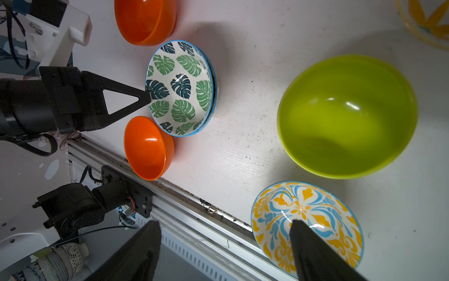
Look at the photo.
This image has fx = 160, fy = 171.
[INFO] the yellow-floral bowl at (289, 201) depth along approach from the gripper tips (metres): 0.11
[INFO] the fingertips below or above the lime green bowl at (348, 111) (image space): below
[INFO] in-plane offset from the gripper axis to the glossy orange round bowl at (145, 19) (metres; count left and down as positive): 0.14, -0.14
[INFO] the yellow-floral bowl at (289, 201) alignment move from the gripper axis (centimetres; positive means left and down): -9, 9
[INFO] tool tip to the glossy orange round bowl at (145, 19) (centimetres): 33
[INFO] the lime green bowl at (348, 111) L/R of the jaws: right
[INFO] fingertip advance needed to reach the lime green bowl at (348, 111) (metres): 0.12
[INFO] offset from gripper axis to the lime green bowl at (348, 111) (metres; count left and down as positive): -0.14, -0.03
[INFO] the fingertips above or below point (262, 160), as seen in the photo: below
